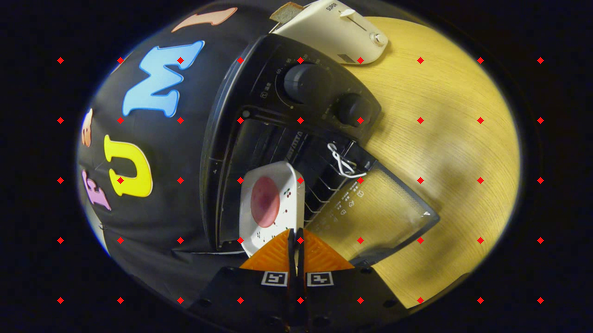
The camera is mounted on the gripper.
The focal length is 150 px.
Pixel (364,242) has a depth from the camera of 169 millimeters.
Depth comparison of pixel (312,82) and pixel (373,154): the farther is pixel (373,154).
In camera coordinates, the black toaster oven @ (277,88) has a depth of 86 millimeters.
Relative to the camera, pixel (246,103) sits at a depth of 84 millimeters.
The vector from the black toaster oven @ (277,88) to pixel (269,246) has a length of 135 millimeters.
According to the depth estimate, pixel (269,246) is 102 millimeters from the camera.
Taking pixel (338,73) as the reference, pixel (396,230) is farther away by 42 millimeters.
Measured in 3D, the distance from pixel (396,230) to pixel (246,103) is 209 millimeters.
